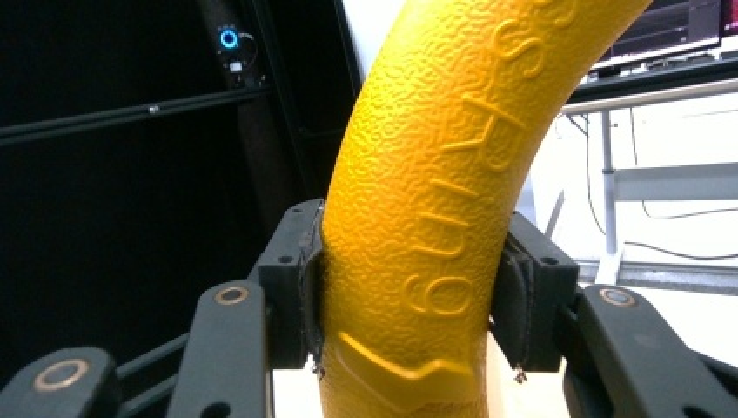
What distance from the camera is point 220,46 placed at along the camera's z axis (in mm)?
1386

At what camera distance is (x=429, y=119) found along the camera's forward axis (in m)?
0.07

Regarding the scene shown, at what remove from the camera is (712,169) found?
1.37 meters

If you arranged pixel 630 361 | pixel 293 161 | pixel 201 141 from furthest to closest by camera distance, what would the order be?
pixel 293 161 → pixel 201 141 → pixel 630 361

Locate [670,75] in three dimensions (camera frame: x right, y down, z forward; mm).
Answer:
(661, -292, 816)

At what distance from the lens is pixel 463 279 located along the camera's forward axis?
73mm

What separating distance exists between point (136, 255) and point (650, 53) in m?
1.88

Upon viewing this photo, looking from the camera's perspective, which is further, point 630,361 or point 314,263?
point 314,263

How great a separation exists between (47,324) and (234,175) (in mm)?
733

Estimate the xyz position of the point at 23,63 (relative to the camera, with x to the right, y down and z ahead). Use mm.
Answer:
(-882, -376, 964)

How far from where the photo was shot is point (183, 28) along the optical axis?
1302 millimetres

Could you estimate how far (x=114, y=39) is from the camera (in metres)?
1.13

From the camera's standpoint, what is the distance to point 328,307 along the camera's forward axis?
3.21 inches

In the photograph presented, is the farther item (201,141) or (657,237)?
(657,237)

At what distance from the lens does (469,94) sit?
6.5cm

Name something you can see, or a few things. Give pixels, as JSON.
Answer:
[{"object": "yellow ring", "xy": [436, 227]}]

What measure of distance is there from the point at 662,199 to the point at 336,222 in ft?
6.04

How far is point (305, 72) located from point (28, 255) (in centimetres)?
106.3
